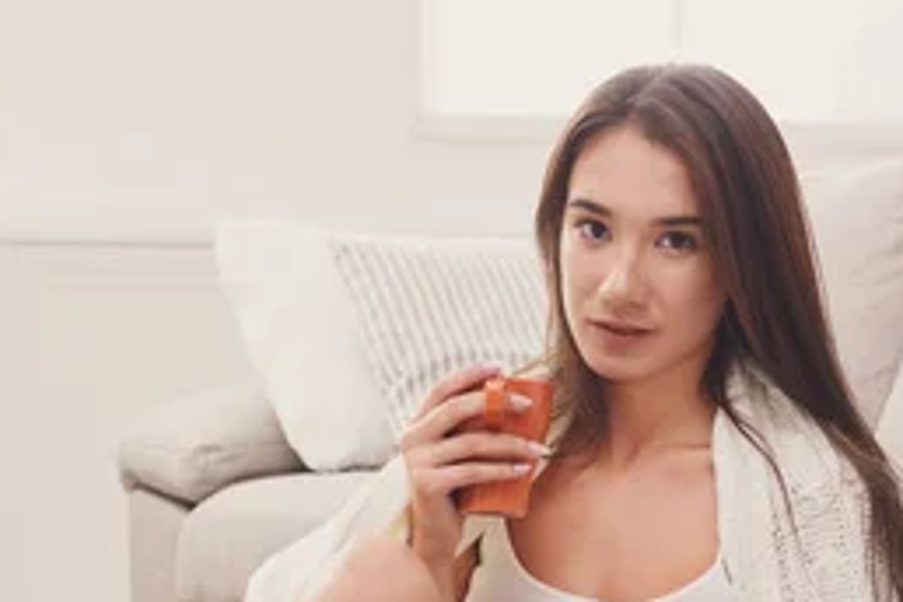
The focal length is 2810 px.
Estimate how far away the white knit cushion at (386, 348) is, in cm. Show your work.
Endpoints: (222, 289), (545, 291)
Physical size ≈ 38.5 cm
Size in pixels = sqrt((545 - 222)^2 + (291 - 289)^2) = 323 px
Depth = focal length * physical size / size in pixels = 2810 * 38.5 / 323 = 334.9 cm
